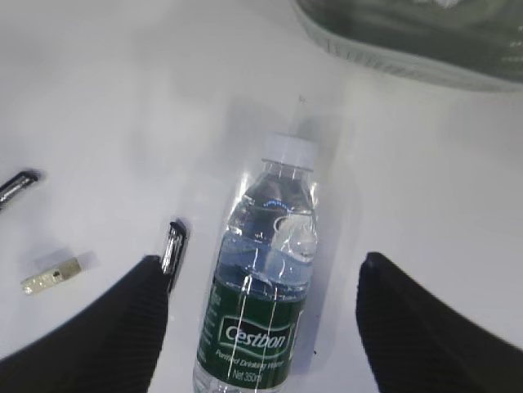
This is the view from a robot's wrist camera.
The side offset from the fingertips to the bottle near (270, 241) works out to 0.3 in right.
To be level with the bottle near (270, 241), the gripper must still advance 3.6 in.
